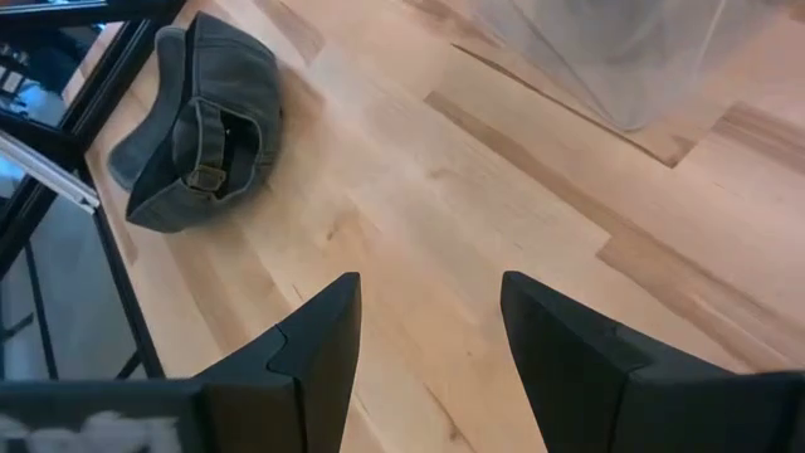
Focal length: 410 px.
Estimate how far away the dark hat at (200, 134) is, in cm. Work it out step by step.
Physical span ≈ 18.6 cm
Edge pixels: (163, 231), (241, 32)
Apparent span = sqrt((241 - 163)^2 + (231 - 32)^2) = 214 px
Depth = focal length * physical span / apparent span = 410 * 18.6 / 214 = 35.6 cm
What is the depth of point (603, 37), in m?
0.238
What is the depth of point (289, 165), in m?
0.347
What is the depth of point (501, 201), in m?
0.246
